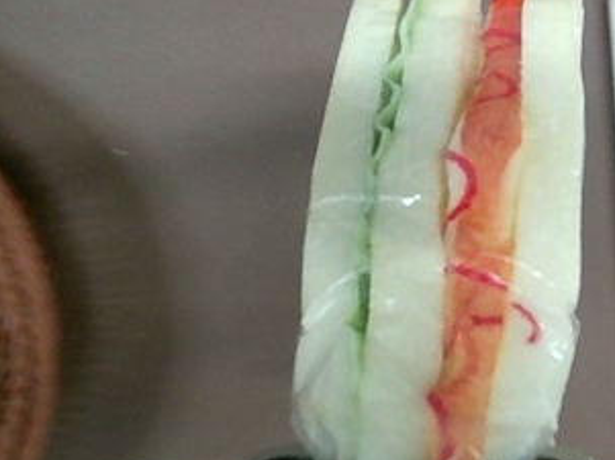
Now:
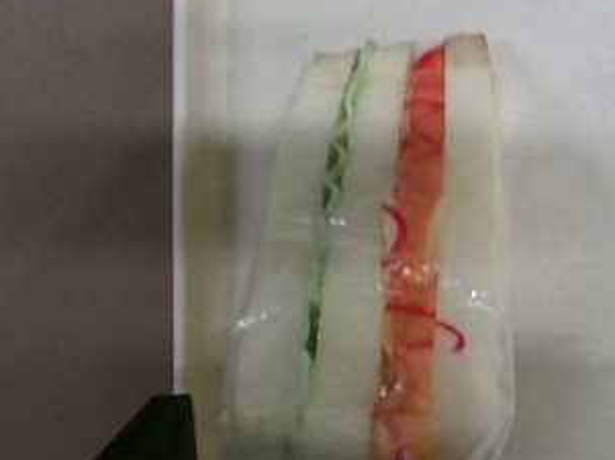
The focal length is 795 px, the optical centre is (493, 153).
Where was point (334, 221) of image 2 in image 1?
moved
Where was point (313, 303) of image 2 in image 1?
moved
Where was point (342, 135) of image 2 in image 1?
moved
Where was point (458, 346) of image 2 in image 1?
moved
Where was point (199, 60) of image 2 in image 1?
out of view
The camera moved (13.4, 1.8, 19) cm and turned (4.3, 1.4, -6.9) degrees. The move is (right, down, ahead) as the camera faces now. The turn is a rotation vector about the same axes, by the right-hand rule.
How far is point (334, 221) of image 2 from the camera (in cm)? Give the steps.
Same point in image 1: it moved, so can't triangulate
Depth by eye ≈ 16.4 cm
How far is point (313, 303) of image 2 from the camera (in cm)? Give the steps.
Same point in image 1: it moved, so can't triangulate
Depth by eye ≈ 15.3 cm
